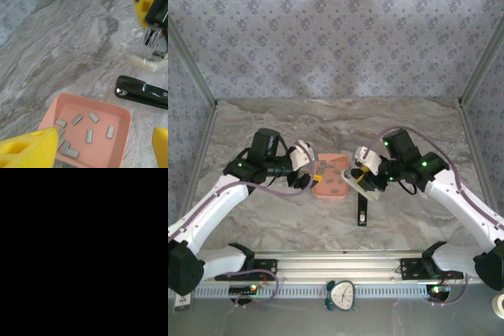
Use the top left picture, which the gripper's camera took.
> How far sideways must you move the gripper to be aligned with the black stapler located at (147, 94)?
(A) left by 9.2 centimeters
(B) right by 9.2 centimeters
B
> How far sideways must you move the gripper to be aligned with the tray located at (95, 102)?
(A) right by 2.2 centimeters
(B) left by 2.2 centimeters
B
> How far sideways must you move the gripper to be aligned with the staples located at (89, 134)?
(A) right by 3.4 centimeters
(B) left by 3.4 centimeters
B
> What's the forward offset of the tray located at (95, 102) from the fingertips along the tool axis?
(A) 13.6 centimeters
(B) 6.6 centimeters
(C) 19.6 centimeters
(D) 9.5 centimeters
C
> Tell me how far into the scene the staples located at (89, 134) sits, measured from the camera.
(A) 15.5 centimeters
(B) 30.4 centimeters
B
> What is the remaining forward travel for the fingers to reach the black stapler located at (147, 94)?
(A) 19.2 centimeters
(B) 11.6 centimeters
A
